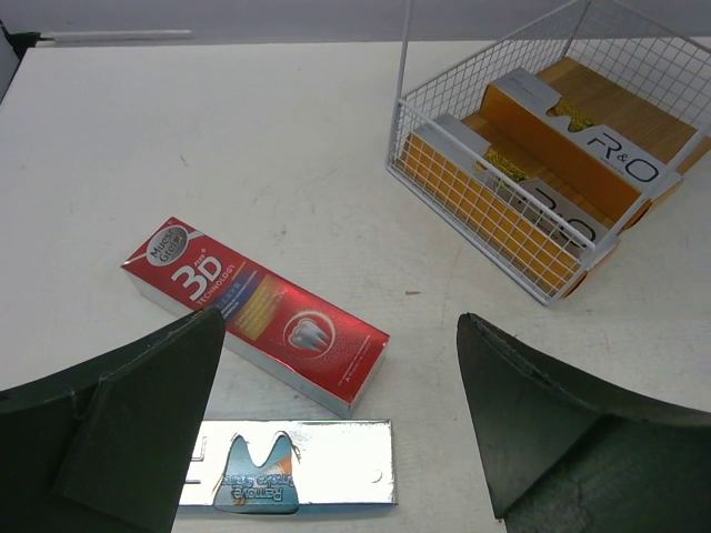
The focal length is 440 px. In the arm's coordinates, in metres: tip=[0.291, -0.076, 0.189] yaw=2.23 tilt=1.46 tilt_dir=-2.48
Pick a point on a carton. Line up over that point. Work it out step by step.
Carton: pixel (324, 352)
Going straight down, the gripper lands at: (335, 421)
Gap right in the image ≈ -0.009 m
Gap up in the image ≈ 0.044 m
Image right, in the arm's axes = (cos(yaw), sin(yaw)) = (cos(2.23), sin(2.23)) = (-0.612, 0.790)
Image up, in the arm's axes = (-sin(yaw), cos(yaw)) = (-0.790, -0.612)
Move = gap right · image right + gap up · image up = -0.009 · (-0.612, 0.790) + 0.044 · (-0.790, -0.612) = (-0.029, -0.034) m
Goal = tip + move = (0.291, -0.076) + (-0.029, -0.034) = (0.262, -0.110) m
Length of the move = √((-0.029)² + (-0.034)²) = 0.045 m
Lined up to begin with (within 0.02 m)? 0.045 ≥ 0.02, so no
